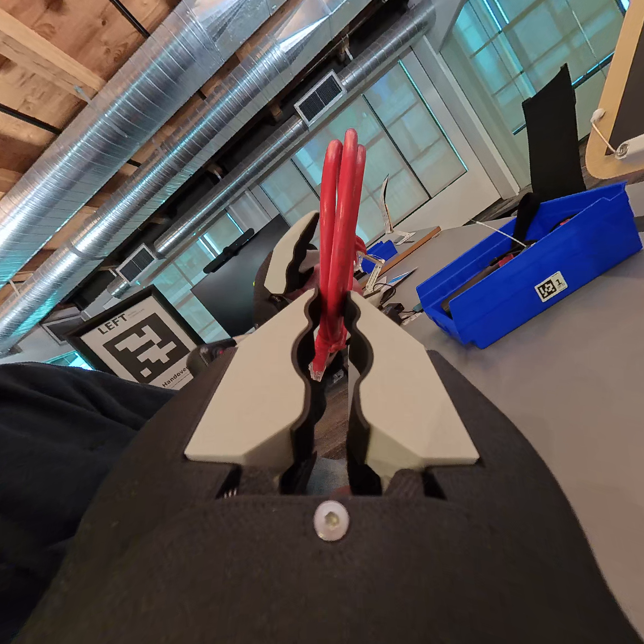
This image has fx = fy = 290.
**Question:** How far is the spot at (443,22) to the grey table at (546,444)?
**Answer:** 5.551 m

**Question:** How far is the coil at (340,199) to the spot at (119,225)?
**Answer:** 4.207 m

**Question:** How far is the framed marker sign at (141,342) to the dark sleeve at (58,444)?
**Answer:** 0.567 m

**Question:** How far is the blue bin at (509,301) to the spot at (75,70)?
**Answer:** 3.363 m

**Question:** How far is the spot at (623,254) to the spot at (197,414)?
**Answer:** 0.590 m

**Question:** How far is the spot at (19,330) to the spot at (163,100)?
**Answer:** 3.692 m

